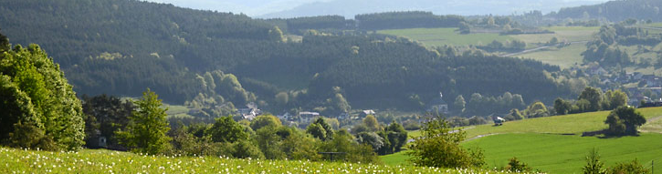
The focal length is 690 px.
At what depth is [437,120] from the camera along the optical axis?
6027cm

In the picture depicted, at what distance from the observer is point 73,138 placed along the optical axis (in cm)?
6762

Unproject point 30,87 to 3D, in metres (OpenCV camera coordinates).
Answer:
(-25.38, 0.01, 57.30)

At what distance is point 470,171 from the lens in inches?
1198

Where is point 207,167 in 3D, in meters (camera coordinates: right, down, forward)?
(-4.76, 3.10, 26.59)

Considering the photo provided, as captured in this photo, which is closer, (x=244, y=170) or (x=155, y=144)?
(x=244, y=170)

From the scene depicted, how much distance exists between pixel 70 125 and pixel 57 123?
15.0ft

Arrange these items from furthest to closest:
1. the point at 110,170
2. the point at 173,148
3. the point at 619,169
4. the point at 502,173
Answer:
the point at 173,148 > the point at 619,169 > the point at 502,173 > the point at 110,170

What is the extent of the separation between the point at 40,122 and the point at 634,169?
50387 mm

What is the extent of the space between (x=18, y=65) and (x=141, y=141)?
12.9 m

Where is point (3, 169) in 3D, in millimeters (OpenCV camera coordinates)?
(-10678, 2712, 22070)

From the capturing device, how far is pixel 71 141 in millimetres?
66202

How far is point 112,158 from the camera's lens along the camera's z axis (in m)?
27.1

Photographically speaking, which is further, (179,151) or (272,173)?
(179,151)

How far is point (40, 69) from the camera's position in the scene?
64.2 metres

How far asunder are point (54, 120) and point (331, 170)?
1654 inches

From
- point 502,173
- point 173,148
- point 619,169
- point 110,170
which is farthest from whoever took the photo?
point 173,148

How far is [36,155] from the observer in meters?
26.0

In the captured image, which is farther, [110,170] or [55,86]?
[55,86]

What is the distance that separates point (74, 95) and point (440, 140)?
4413cm

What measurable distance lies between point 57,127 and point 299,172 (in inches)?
1570

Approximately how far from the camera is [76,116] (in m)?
70.6

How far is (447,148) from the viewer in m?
51.0
